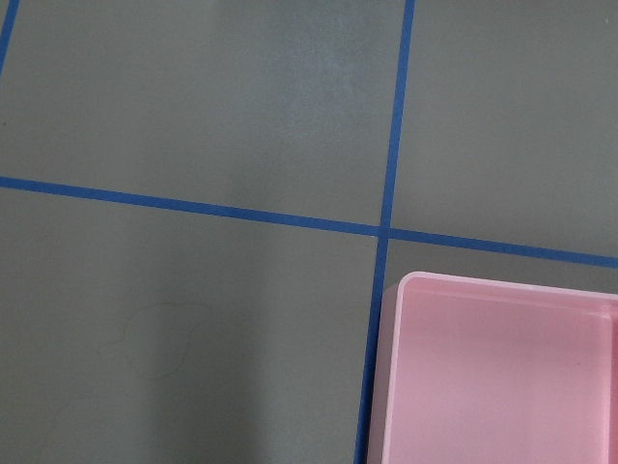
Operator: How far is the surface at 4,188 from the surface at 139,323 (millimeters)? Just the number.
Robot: 185
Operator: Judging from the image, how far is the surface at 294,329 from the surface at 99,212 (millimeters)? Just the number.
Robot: 218
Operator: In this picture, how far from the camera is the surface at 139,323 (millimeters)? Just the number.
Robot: 417
